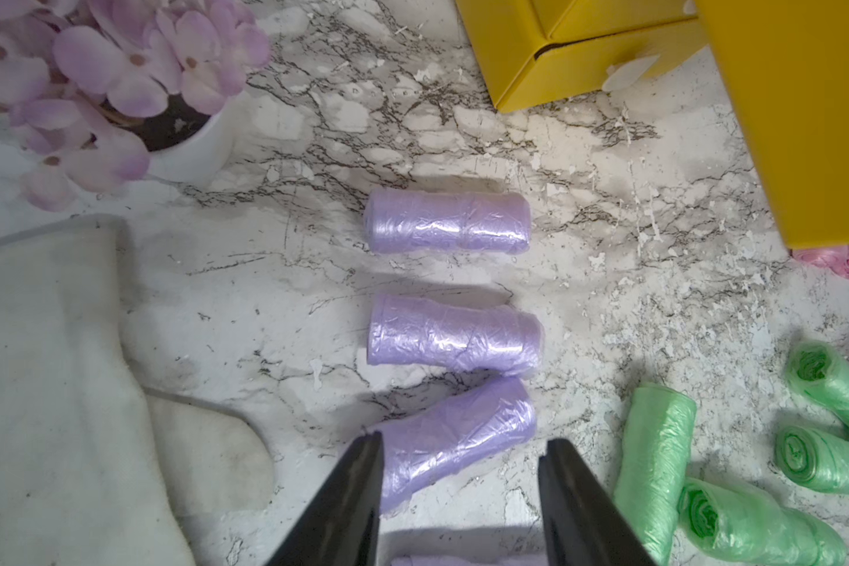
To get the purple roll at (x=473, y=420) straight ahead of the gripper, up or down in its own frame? down
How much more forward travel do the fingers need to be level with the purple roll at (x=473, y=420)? 8.4 cm
